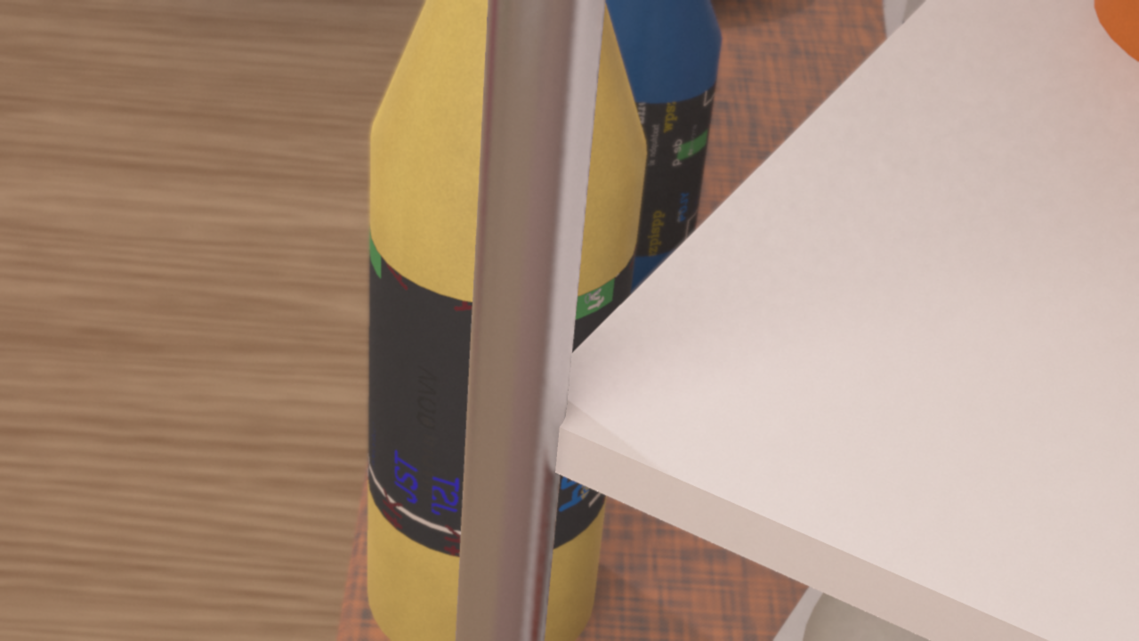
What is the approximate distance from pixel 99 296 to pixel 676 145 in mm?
1217

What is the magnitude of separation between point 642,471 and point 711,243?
54 millimetres

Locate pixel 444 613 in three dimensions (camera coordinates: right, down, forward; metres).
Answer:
(-0.031, 0.072, 0.421)

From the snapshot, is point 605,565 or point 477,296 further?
point 605,565

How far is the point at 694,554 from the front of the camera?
473 mm

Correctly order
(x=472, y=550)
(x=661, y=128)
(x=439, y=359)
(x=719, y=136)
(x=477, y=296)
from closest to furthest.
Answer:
(x=477, y=296)
(x=472, y=550)
(x=439, y=359)
(x=661, y=128)
(x=719, y=136)

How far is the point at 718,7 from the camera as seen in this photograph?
2.441 feet

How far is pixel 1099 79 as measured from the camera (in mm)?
322

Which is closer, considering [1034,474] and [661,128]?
[1034,474]

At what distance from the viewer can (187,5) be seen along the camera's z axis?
2146 mm

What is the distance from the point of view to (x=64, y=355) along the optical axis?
5.176 feet

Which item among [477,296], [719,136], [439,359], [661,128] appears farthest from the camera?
[719,136]

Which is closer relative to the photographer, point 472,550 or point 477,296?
point 477,296

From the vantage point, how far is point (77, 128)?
189.5 centimetres

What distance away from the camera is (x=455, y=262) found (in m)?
0.359

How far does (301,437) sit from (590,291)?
3.843ft

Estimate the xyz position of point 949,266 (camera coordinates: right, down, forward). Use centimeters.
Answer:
(5.9, -0.8, 26.8)

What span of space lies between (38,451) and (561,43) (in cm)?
136.4

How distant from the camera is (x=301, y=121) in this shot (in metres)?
1.942

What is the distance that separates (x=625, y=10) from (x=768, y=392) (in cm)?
29.6

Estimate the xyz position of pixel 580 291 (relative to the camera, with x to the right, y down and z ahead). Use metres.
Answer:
(0.002, -0.006, 0.368)

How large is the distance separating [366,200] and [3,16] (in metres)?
0.593

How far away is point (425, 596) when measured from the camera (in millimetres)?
420
